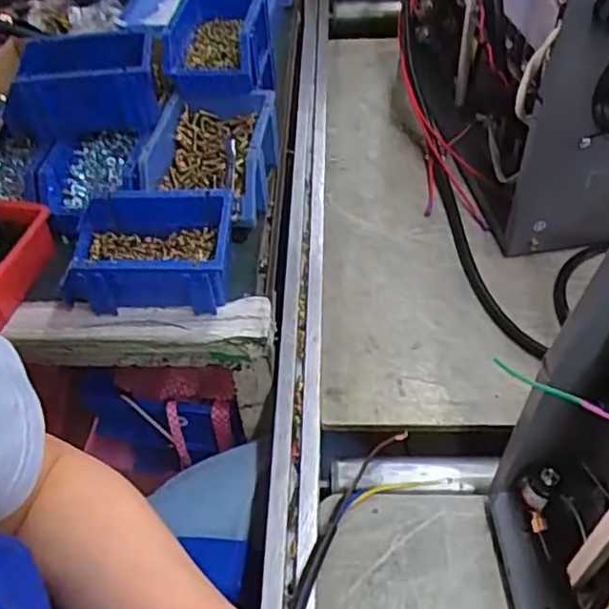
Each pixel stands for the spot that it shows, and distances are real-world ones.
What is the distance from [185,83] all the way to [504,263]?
41.1 centimetres

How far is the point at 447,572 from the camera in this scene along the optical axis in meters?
0.488

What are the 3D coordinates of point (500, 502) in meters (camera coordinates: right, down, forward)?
(0.152, 0.153, 0.512)

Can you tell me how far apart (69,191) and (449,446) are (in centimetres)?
47.7

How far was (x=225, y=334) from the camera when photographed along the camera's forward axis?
2.003 ft

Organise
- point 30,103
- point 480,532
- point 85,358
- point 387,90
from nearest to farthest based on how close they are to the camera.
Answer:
point 480,532 → point 85,358 → point 30,103 → point 387,90

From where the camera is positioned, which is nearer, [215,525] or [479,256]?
[215,525]

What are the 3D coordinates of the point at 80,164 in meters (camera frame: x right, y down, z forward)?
(-0.250, -0.156, 0.741)

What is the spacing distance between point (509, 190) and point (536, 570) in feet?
1.326

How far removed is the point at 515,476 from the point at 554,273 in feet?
0.849

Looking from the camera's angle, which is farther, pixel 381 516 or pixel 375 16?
pixel 375 16

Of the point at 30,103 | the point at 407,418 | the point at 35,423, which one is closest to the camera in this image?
the point at 35,423

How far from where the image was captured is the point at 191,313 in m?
0.635

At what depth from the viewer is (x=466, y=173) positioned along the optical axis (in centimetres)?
76.9

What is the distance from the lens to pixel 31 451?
0.340 meters

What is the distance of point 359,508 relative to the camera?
523 millimetres

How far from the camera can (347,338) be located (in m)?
0.640

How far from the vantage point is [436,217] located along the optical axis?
75.3 centimetres

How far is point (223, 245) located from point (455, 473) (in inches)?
11.18

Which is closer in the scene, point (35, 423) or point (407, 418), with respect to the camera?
point (35, 423)

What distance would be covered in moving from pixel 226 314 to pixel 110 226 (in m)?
0.155

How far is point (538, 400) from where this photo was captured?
47.5cm

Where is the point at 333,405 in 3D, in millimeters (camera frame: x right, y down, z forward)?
(26, 90, 592)
